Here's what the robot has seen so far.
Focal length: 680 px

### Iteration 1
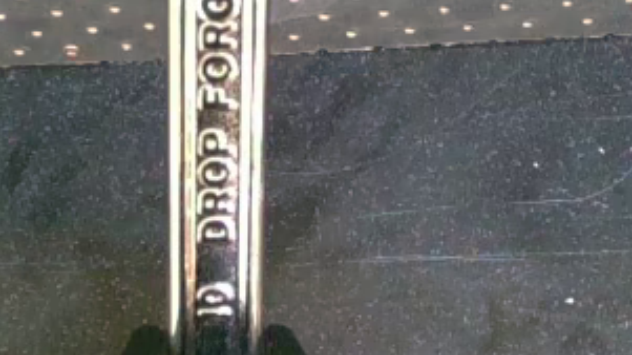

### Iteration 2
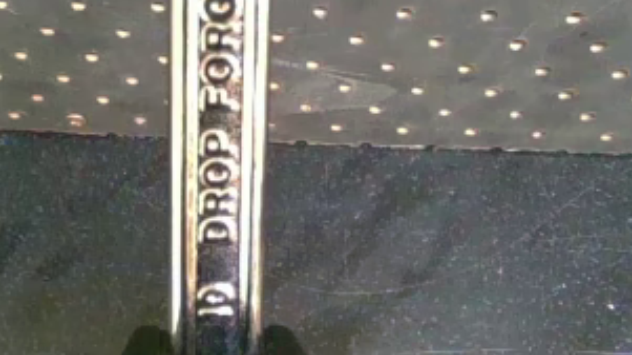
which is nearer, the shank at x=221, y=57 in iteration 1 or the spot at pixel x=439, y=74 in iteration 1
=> The shank at x=221, y=57 in iteration 1
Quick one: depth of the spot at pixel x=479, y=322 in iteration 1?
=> 0.280 m
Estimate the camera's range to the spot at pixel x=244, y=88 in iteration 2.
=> 0.079 m
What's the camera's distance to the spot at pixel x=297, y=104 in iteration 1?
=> 0.313 m
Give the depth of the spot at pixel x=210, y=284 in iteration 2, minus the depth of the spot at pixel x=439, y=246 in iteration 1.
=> -0.206 m
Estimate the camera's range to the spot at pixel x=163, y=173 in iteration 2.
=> 0.270 m
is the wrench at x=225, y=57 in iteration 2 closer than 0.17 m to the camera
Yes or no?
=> Yes
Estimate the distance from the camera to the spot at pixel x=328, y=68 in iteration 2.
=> 0.242 m
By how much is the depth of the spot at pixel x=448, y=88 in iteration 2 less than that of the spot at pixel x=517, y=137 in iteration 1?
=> 0.057 m
